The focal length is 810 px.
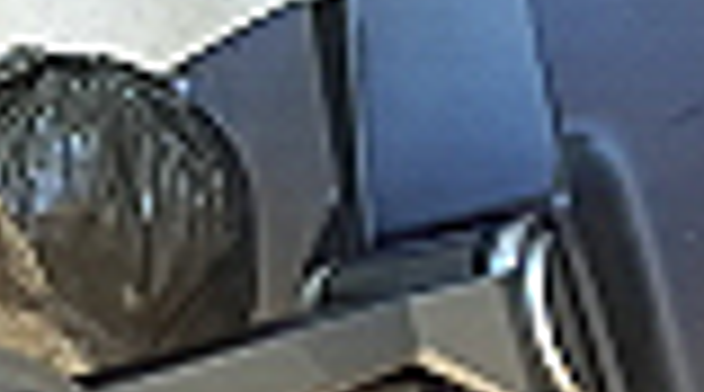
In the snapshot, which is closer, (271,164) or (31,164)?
(31,164)

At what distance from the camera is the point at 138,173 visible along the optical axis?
0.420 meters

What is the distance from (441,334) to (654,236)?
160mm

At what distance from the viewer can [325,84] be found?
65.0cm

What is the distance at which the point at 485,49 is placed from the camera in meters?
0.565

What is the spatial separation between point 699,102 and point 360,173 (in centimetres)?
25.7

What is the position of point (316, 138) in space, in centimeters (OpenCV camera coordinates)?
(-2.9, -4.7, 64.9)

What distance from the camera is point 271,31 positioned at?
68.3 cm

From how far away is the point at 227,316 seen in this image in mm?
480

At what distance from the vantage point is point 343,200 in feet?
2.085

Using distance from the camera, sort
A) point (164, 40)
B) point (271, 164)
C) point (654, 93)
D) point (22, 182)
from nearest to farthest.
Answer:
1. point (22, 182)
2. point (654, 93)
3. point (271, 164)
4. point (164, 40)

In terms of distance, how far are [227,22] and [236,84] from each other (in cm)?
39.5

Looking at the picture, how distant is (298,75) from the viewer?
662mm

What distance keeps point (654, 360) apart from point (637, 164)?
113mm

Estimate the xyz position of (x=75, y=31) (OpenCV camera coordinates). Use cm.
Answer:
(-44.8, -26.7, 126.8)

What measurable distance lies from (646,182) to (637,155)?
0.017m

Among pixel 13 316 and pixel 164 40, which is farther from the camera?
pixel 164 40

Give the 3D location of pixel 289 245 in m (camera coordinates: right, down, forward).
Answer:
(-0.051, 0.038, 0.654)

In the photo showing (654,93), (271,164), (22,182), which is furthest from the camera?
(271,164)

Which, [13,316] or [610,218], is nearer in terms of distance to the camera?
[13,316]

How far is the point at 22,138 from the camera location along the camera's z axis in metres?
0.405

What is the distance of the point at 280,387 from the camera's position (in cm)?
30.1

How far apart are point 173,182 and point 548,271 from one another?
8.15 inches
